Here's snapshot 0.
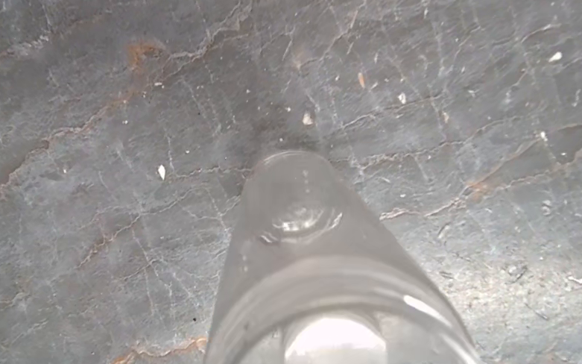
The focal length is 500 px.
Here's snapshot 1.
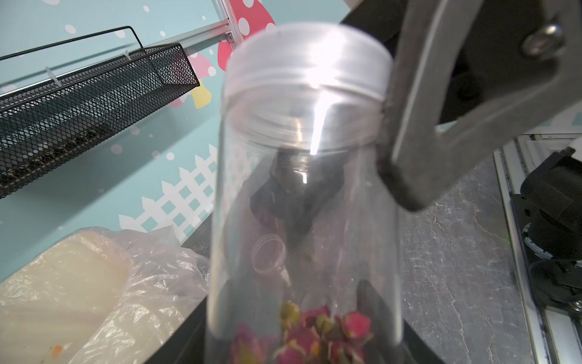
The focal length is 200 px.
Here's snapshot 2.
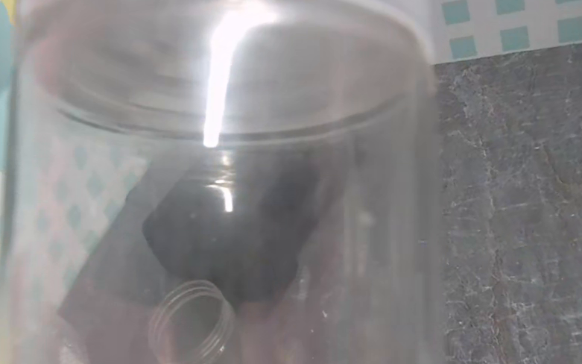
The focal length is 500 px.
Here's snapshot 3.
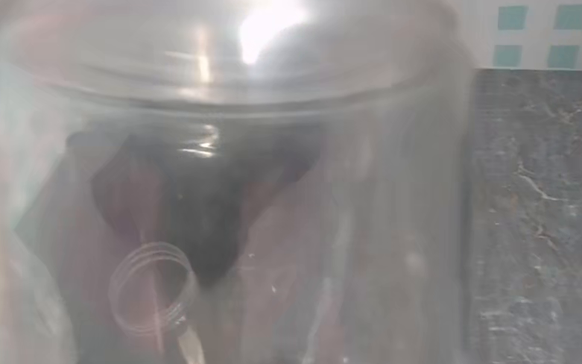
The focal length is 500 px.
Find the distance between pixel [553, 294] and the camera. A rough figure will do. approximately 430 mm
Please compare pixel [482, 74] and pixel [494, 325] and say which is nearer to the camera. pixel [494, 325]
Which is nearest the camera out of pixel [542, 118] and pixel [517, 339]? pixel [517, 339]
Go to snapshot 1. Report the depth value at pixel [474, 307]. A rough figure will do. approximately 295 mm
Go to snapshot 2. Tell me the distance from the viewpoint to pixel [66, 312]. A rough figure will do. approximately 59 mm
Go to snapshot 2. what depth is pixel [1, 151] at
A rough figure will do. approximately 618 mm
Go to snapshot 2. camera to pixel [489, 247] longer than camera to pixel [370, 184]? yes
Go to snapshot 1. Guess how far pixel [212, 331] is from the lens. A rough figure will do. approximately 62 mm
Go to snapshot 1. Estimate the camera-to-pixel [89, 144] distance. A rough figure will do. approximately 325 mm
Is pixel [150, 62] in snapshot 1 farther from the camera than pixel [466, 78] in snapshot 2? no
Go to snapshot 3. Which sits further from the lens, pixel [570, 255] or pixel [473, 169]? pixel [473, 169]
